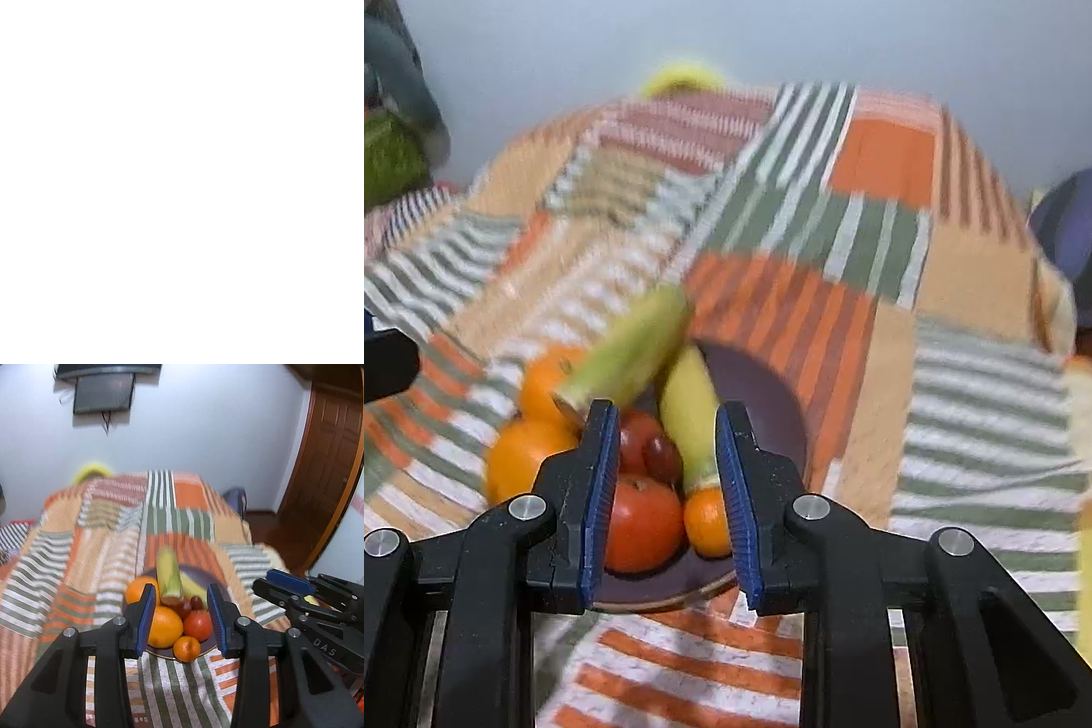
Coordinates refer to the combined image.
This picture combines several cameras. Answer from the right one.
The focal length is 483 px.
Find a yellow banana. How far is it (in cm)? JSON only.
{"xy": [689, 416], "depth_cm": 25.9}
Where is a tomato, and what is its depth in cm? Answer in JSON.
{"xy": [643, 524], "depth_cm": 20.3}
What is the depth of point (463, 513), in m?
0.254
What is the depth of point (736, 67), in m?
1.188
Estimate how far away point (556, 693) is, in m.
0.164
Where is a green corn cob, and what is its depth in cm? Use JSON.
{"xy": [630, 357], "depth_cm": 24.9}
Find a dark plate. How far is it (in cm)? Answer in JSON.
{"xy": [771, 388], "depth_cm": 28.6}
